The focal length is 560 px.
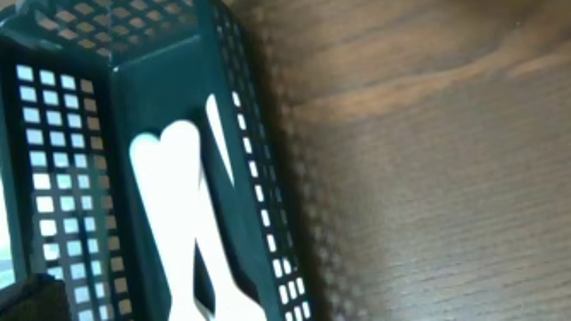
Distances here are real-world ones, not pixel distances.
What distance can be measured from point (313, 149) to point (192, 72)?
91 millimetres

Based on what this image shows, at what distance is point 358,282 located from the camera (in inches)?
11.94

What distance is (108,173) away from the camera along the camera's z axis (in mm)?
343

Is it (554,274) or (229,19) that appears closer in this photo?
(554,274)

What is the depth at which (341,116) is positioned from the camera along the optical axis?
0.312 m

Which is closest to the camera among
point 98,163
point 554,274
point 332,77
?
point 554,274

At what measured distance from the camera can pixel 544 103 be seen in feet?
0.900

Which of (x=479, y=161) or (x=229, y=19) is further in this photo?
(x=229, y=19)

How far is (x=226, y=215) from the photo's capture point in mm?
323

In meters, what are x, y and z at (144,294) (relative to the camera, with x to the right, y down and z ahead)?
(-0.082, 0.078, 0.337)

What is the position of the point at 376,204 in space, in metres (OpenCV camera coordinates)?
(0.050, 0.023, 0.302)

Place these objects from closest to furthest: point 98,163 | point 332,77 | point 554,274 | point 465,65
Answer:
point 554,274, point 465,65, point 332,77, point 98,163

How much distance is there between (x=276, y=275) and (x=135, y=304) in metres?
0.117

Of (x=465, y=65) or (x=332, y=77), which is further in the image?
(x=332, y=77)

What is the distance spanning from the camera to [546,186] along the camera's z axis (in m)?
0.272

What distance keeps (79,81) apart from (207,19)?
0.119 meters

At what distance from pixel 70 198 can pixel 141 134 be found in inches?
2.39

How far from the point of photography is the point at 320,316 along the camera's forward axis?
12.17 inches

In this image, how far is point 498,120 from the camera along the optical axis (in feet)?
0.924

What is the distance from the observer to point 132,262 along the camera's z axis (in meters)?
0.337

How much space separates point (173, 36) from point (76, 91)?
0.215 ft

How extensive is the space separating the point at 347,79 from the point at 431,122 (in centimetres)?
5.3

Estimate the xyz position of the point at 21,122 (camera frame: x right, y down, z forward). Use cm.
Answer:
(-13.6, -2.0, 29.5)
